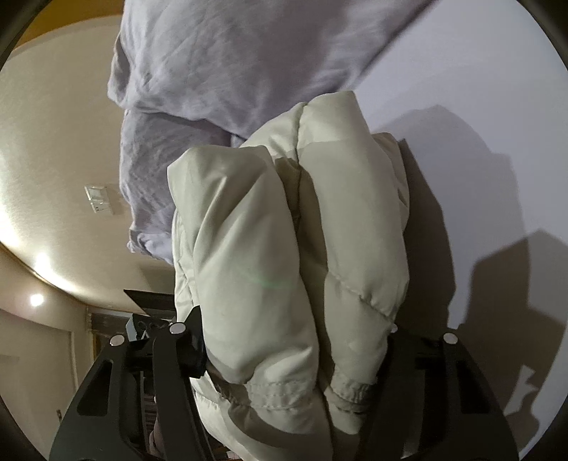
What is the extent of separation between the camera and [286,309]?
0.066 m

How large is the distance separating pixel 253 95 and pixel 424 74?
0.182m

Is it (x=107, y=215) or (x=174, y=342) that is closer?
(x=174, y=342)

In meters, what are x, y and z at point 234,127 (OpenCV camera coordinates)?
(-0.069, -0.143, 0.275)

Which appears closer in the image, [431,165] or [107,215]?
[431,165]

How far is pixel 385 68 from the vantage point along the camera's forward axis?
15.5 centimetres

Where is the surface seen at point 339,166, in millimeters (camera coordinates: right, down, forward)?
(19, -22, 73)

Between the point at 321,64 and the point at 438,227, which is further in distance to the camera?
the point at 321,64

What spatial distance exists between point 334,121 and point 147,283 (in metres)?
1.369

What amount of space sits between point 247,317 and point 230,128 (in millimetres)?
285

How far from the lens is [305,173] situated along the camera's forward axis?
0.276ft

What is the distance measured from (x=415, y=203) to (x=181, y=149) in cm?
39.7

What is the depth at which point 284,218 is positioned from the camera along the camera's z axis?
2.94 inches

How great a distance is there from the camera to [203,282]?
2.74 inches

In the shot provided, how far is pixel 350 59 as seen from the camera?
0.159 m

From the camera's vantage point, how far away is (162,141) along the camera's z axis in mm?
350

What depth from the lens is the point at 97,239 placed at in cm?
71.3
